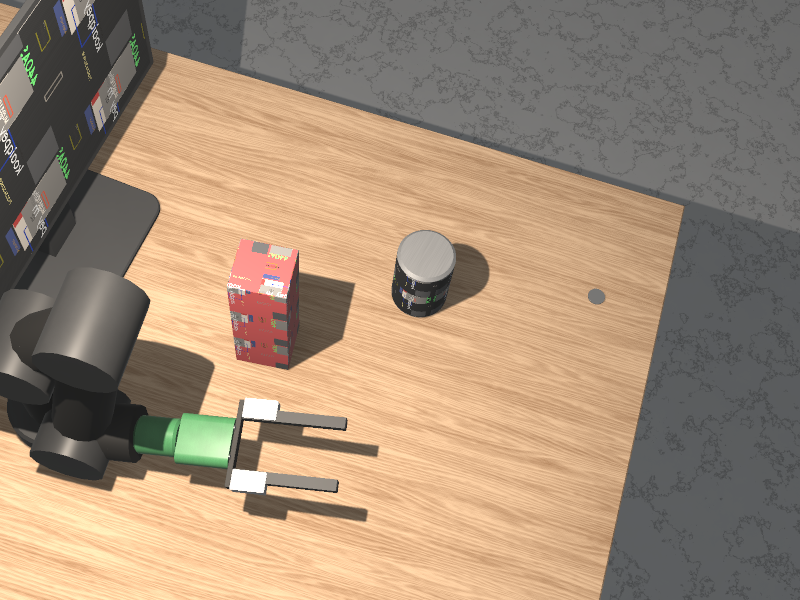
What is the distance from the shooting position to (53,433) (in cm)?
124.9

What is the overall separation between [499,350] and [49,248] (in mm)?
597

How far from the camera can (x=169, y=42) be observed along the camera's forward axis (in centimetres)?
274.1

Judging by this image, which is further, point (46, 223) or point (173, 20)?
point (173, 20)

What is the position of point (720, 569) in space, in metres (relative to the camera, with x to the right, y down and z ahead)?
(0.655, 0.550, 2.266)

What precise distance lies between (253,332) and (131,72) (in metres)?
0.393

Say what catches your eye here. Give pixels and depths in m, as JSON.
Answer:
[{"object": "can", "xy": [423, 273], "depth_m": 1.366}]

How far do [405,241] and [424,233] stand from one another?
0.089ft

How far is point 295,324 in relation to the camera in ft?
4.554

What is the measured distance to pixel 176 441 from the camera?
1268 millimetres

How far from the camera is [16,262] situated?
1.317 m

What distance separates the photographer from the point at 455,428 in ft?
4.583

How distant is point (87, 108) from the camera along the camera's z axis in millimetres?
1351

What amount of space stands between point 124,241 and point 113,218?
0.039m

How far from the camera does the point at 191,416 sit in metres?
1.279

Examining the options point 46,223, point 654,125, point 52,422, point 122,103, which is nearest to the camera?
point 52,422

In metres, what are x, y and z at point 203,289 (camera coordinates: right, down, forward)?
(-0.258, -0.014, 1.454)

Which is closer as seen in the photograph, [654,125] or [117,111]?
[117,111]
